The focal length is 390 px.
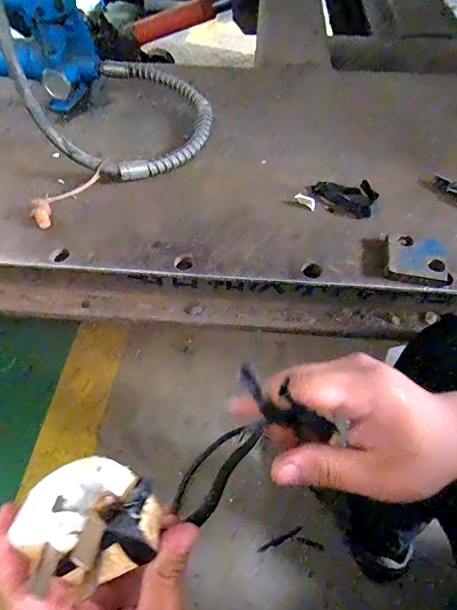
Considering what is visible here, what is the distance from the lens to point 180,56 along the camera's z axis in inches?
65.38

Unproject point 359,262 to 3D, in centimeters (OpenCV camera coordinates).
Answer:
(15.1, -4.8, 45.0)

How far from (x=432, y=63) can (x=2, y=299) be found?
0.566 metres

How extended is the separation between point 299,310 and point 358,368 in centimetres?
30.6

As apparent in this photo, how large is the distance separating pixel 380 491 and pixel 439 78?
1.171 feet

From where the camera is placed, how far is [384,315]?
1.753 ft

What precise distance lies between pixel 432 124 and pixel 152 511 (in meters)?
0.476

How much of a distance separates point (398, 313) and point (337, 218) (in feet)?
0.514

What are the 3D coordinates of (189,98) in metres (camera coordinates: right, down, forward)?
(-0.061, -0.320, 0.619)

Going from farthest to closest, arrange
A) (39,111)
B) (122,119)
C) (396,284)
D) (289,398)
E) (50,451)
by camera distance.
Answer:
(50,451)
(122,119)
(39,111)
(396,284)
(289,398)

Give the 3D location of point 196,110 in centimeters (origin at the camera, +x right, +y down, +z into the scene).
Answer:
(-4.7, -28.8, 59.4)

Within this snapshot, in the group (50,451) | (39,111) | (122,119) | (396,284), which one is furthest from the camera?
(50,451)

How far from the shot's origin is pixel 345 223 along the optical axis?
50.0 cm

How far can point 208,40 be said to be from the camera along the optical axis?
2.032 meters

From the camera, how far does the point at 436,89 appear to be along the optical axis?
37.7cm

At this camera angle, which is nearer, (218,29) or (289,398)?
(289,398)

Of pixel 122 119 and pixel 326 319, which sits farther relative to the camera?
pixel 122 119

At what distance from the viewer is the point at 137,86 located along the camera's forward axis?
0.656m

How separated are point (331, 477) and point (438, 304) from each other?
391mm

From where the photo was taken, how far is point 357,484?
21.4 cm

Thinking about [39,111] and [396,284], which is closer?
[396,284]

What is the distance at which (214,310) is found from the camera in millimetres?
544

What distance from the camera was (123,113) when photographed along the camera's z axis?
2.088 feet
